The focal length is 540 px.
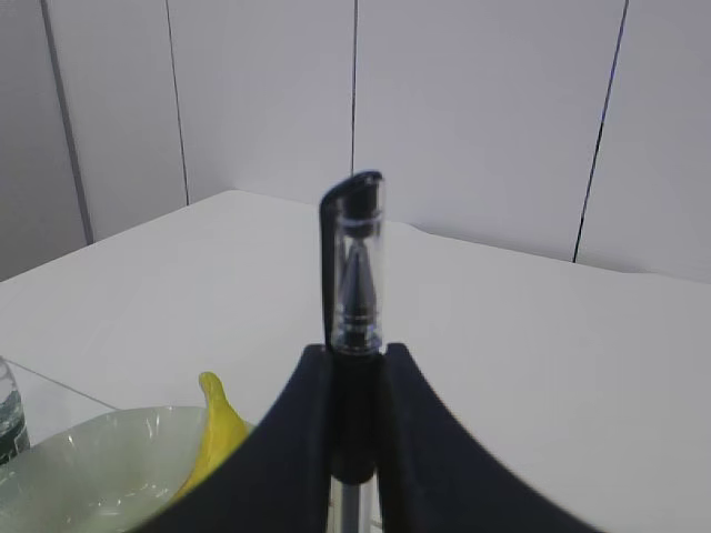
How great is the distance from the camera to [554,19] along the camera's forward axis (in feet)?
2.510

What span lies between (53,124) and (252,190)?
595mm

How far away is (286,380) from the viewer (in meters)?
0.577

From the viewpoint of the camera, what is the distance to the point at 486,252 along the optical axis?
2.928 ft

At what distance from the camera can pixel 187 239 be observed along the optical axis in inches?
36.25

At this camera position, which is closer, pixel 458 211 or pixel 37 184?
pixel 458 211

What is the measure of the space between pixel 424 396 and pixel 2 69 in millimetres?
1470

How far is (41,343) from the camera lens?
63.3cm

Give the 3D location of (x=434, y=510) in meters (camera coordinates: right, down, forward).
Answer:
(0.009, 0.030, 0.062)

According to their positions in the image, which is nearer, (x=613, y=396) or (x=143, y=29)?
(x=613, y=396)

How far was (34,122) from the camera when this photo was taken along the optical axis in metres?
1.330

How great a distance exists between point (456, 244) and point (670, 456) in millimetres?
488

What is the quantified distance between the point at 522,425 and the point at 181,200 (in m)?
1.003

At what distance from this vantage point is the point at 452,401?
0.551 m

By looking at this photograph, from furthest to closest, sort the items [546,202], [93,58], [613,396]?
1. [93,58]
2. [546,202]
3. [613,396]

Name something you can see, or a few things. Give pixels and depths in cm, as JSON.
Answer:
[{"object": "held pen", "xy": [356, 268], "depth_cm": 10.5}, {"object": "plate", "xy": [100, 468], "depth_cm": 42.6}, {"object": "banana", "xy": [217, 439], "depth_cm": 41.0}]

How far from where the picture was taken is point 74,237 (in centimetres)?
148.4

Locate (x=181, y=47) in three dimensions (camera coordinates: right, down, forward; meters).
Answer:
(-0.357, -0.403, 1.117)
